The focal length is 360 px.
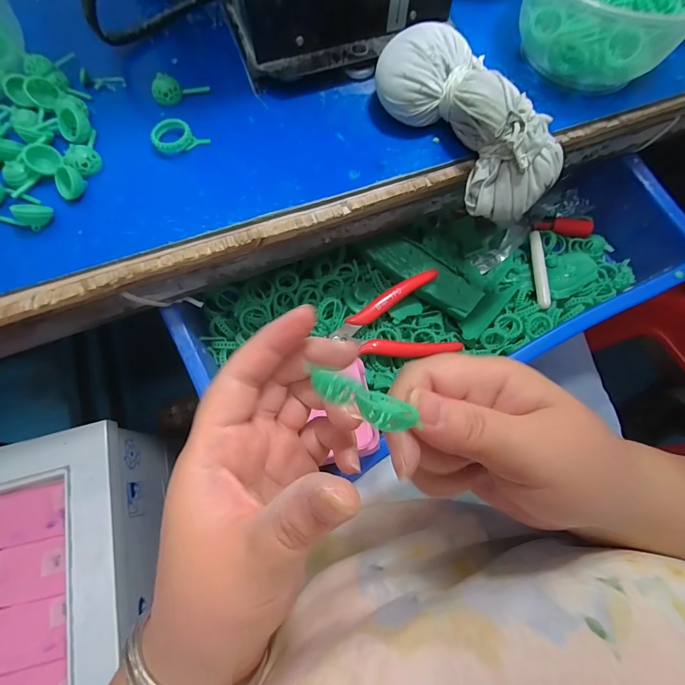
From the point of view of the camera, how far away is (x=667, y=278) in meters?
0.30

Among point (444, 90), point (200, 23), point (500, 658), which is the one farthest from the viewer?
point (200, 23)

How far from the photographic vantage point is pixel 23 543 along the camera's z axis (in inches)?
12.52

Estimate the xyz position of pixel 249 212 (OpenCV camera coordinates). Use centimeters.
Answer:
(-6.0, -8.3, 23.0)

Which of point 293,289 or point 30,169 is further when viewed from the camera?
point 293,289

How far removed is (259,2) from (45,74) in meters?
0.16

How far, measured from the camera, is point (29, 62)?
0.25 metres

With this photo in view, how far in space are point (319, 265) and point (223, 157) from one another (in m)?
0.12

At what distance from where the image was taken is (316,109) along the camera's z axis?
0.856 ft

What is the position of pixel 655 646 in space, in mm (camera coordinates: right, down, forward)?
(105, 102, 120)

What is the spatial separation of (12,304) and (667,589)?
343mm

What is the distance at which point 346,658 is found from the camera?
142 mm

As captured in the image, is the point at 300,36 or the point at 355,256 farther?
the point at 355,256

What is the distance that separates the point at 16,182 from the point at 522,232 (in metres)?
0.41

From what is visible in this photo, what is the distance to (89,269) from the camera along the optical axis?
0.21 meters

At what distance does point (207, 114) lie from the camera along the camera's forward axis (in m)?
0.26

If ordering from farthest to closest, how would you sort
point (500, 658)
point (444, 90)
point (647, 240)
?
point (647, 240), point (444, 90), point (500, 658)

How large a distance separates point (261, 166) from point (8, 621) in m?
0.42

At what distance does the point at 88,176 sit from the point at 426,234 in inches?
10.88

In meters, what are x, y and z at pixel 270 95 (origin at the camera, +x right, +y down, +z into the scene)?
(-0.053, -0.182, 0.264)

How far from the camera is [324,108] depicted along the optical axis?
0.26m

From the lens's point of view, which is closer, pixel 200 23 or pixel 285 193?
pixel 285 193

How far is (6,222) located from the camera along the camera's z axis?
0.22 meters
